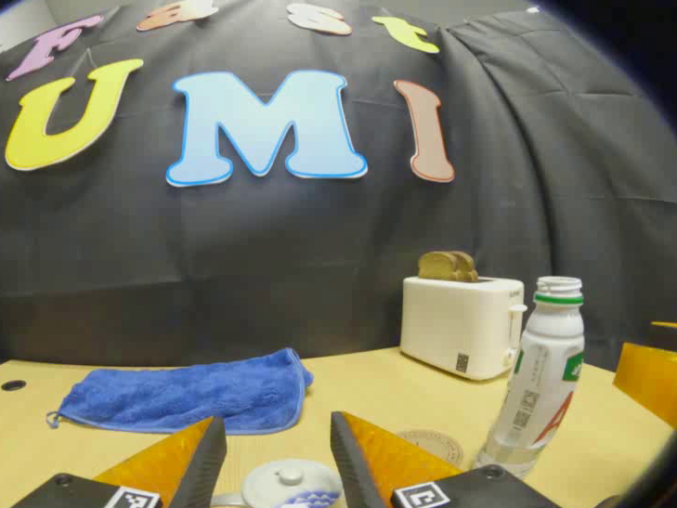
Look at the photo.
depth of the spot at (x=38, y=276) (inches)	16.6
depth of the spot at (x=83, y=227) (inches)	18.7
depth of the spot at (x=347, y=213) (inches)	25.3
